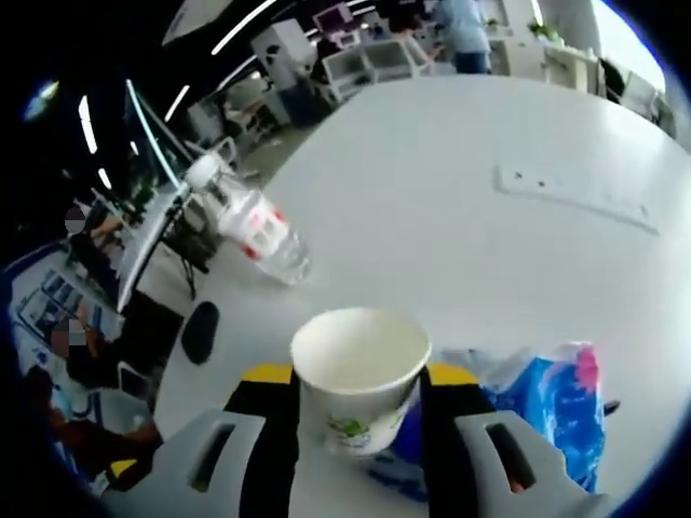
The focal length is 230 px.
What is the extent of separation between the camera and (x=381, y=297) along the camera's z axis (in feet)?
0.717

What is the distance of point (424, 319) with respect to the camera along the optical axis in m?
0.190

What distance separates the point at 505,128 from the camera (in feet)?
0.923

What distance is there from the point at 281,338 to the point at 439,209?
23.2cm

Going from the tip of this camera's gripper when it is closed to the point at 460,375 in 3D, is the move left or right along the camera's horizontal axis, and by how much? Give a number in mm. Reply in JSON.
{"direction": "right", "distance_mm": 34}

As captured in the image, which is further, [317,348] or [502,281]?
[502,281]

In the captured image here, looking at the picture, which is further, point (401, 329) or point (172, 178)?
point (172, 178)

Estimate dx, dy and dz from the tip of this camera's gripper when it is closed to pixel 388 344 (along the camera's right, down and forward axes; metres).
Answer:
(0.003, -0.017, -0.027)

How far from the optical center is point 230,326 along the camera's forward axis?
0.277m

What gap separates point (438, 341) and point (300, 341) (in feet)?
0.404

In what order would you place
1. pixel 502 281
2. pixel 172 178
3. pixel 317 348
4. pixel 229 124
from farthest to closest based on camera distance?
pixel 229 124 > pixel 172 178 > pixel 502 281 > pixel 317 348

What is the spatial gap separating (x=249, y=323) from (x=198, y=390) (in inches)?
5.91

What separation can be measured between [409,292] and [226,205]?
0.608ft

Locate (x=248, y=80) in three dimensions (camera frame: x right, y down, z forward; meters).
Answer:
(-2.040, -3.471, 2.919)

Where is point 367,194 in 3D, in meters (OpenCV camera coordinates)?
(0.016, -0.095, 0.307)

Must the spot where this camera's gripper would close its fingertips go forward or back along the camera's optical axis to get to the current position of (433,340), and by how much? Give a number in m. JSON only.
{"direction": "forward", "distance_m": 0.050}

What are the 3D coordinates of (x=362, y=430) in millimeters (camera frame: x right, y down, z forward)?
(3, 85, 93)

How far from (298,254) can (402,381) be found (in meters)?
0.194

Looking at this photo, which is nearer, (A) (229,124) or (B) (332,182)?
(B) (332,182)

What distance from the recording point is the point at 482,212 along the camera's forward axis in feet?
0.730

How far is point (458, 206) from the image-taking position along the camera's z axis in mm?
239

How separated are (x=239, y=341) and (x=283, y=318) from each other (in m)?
0.079

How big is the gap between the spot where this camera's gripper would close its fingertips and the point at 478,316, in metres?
0.104

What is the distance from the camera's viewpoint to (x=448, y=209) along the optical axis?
242mm

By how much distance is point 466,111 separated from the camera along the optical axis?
347mm

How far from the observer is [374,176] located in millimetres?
325

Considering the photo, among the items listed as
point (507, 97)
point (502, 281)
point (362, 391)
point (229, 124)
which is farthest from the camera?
point (229, 124)
